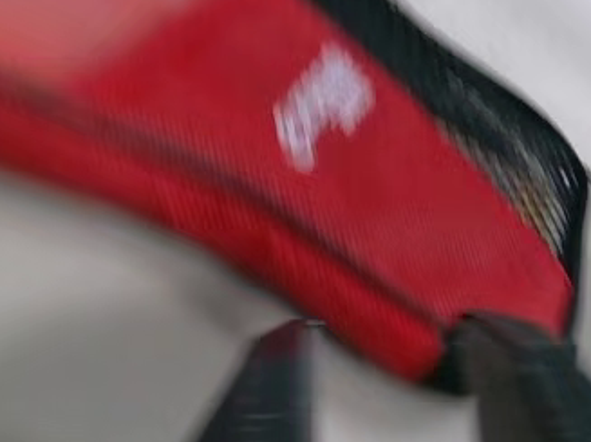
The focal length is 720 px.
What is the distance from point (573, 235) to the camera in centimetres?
20.5

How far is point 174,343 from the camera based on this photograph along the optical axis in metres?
0.142

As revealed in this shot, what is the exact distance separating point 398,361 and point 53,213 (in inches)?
3.07

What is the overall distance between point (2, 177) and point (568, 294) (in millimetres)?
140

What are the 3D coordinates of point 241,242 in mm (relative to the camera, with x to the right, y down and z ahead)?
(-11, 5, 148)

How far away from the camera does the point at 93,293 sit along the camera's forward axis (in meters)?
0.142

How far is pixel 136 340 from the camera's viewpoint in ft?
0.458

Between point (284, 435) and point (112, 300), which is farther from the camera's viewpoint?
point (112, 300)

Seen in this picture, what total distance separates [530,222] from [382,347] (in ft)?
0.230

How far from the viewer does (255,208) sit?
0.148 metres

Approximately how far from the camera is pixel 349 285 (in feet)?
0.490

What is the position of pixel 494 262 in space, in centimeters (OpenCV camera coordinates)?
(5.0, 1.0, 17.6)

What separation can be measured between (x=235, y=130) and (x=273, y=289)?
0.036 m

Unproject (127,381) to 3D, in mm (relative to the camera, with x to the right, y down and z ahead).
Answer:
(-32, 31, 134)

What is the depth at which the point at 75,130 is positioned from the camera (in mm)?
141

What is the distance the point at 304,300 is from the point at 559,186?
0.105 metres

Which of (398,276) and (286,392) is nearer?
(286,392)

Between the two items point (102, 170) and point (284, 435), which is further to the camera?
point (102, 170)

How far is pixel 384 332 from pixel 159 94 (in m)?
0.070

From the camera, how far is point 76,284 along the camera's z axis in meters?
0.141

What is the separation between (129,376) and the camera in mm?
135
